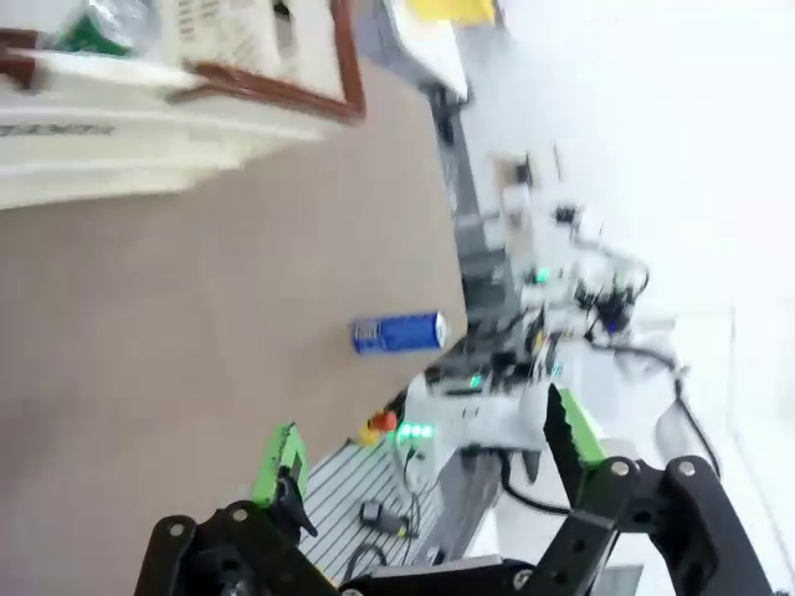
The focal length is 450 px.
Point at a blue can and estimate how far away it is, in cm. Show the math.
Location: (398, 333)
Endpoints: (352, 338), (446, 329)
Size in pixels = √((446 - 352)² + (338 - 329)²) = 94 px
Actual size ≈ 13.5 cm
Distance = focal length · actual size / size in pixels = 450 · 13.5 / 94 = 64.6 cm
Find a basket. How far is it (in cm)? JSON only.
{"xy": [150, 101], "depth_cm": 16.5}
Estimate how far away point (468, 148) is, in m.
4.169
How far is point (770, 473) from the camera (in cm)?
281.3
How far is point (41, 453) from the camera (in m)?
0.234
